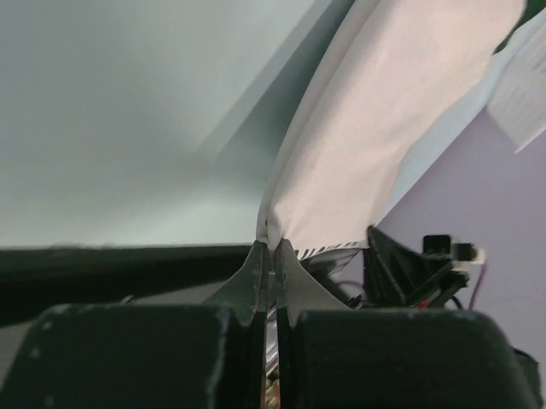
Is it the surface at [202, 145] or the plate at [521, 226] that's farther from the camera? can't see any plate
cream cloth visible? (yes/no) yes
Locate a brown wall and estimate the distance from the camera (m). no brown wall visible
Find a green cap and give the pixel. green cap not found
